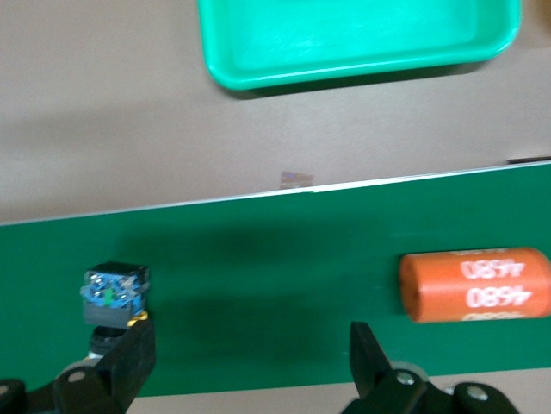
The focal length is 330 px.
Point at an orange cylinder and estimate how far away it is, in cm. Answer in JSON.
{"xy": [475, 285], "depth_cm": 21.0}
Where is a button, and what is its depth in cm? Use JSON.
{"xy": [114, 298], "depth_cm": 22.9}
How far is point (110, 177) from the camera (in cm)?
31.8
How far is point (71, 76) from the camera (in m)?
0.309
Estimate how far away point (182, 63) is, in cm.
30.2
